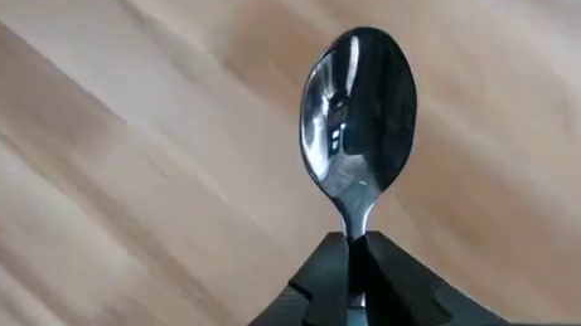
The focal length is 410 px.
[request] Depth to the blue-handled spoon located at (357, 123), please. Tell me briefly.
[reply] 9.9 centimeters, roughly.
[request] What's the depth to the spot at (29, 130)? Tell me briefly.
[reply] Depth: 19.0 centimeters.
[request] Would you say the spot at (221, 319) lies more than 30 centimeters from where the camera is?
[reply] no
